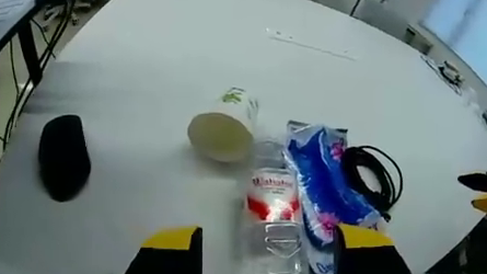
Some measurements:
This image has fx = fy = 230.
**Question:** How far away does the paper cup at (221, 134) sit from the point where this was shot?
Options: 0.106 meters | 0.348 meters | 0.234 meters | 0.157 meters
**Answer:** 0.234 meters

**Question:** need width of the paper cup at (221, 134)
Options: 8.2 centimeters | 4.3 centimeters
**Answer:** 8.2 centimeters

